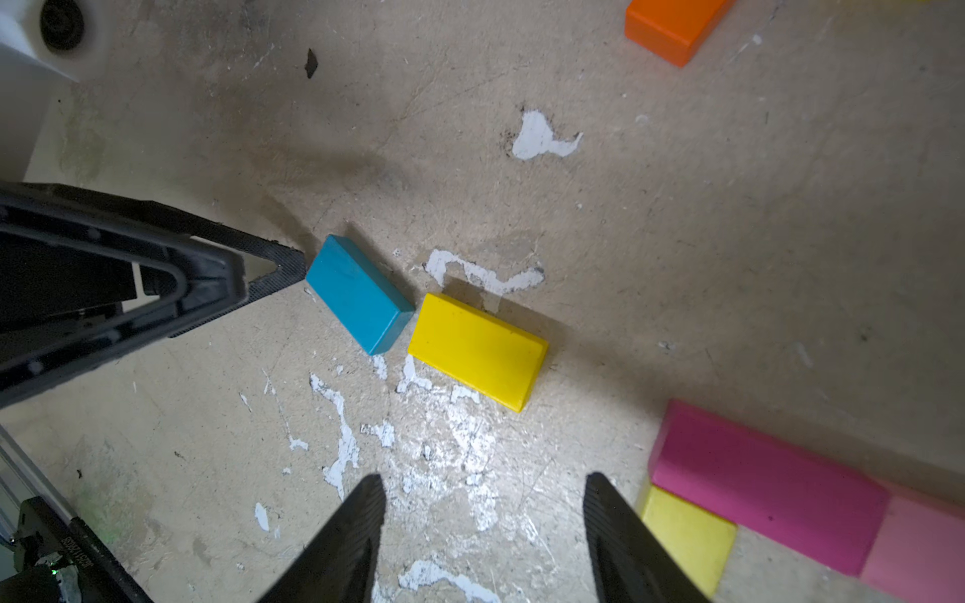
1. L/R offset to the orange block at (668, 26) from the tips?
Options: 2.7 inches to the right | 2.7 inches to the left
2.7 inches to the right
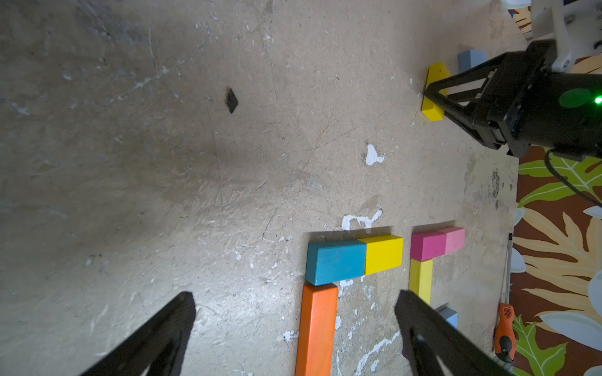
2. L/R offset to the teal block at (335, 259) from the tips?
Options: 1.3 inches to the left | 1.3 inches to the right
1.3 inches to the right
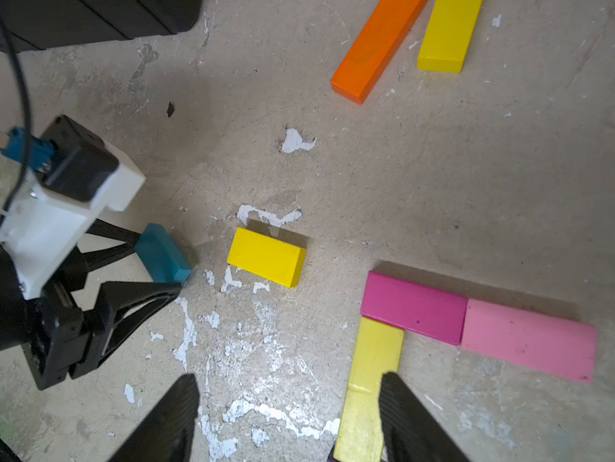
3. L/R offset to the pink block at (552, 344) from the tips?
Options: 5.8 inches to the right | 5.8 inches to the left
5.8 inches to the right
